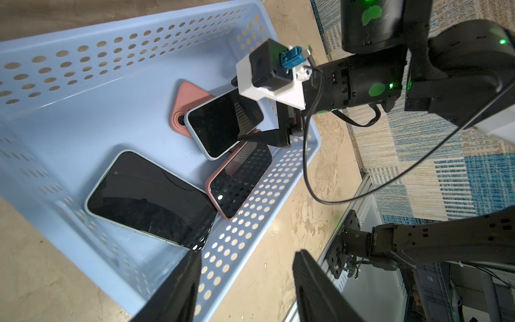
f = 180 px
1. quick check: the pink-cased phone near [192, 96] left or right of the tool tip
Left, as far as I can tell.
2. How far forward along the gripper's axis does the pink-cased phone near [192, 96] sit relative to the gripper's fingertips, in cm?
21.2cm from the fingertips.
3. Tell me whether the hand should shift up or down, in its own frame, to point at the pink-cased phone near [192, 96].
It's up.
